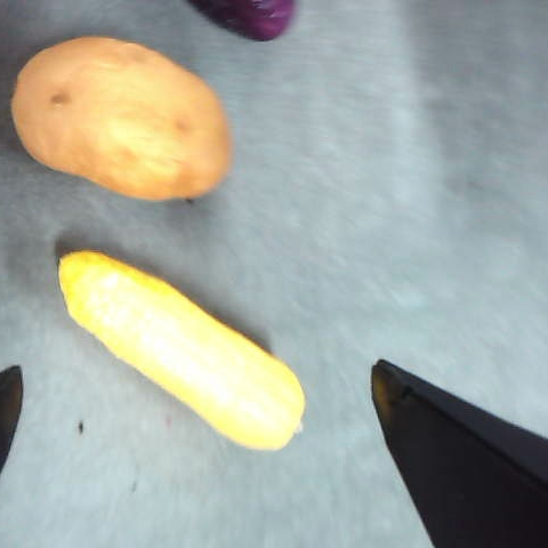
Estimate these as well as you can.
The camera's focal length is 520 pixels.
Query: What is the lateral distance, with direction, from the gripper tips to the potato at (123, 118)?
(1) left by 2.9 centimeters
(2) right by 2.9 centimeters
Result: 1
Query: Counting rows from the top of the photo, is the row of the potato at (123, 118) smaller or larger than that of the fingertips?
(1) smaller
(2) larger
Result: 1
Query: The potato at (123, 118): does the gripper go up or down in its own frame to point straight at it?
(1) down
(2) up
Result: 2
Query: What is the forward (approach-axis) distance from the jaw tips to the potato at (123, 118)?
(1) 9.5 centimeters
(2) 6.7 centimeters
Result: 1
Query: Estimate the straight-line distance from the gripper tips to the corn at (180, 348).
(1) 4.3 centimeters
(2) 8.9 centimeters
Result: 2
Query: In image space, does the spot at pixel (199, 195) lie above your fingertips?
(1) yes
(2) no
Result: 1
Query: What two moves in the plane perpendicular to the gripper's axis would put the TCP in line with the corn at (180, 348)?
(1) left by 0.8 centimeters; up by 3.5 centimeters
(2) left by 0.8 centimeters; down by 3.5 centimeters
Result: 2
